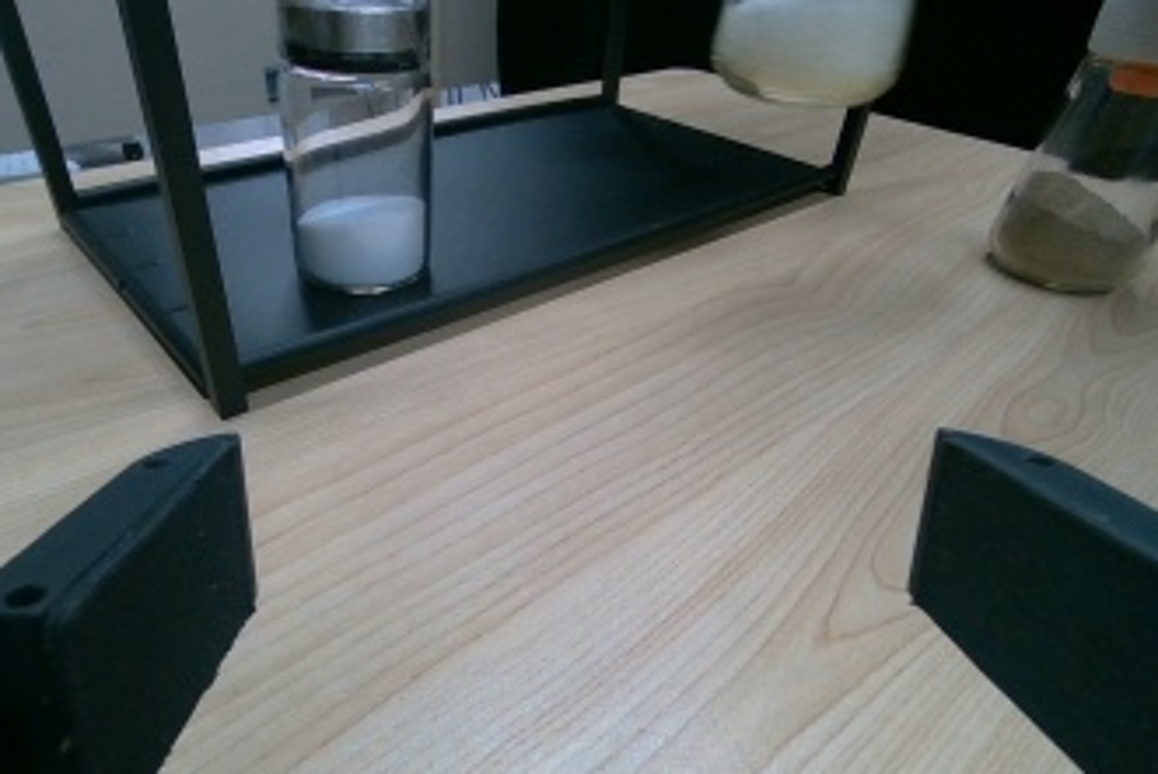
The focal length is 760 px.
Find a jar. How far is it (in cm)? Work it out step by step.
Position in the image: (355, 89)
Endpoints: (285, 147), (428, 147)
Apparent size = 428 − 285 = 143 px
Actual size ≈ 5.6 cm
Depth = focal length × actual size / apparent size = 760 × 5.6 / 143 = 29.8 cm
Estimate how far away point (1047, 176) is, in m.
0.36
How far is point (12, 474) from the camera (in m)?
0.24
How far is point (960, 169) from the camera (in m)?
0.54
